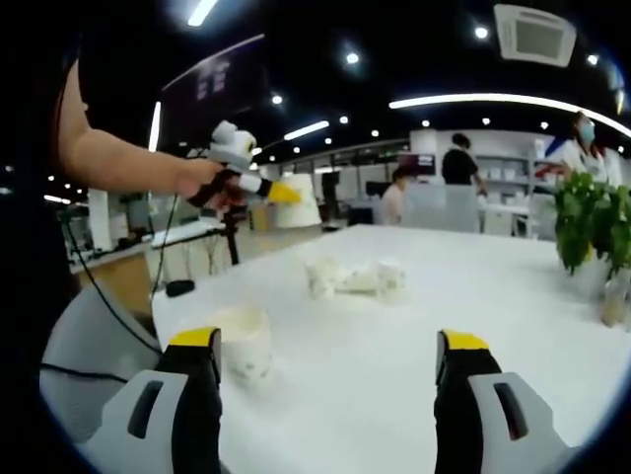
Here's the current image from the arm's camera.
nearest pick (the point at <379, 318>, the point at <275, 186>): the point at <275, 186>
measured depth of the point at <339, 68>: 7.6ft
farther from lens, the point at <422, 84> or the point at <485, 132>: the point at <485, 132>
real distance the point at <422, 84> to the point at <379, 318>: 12.6ft
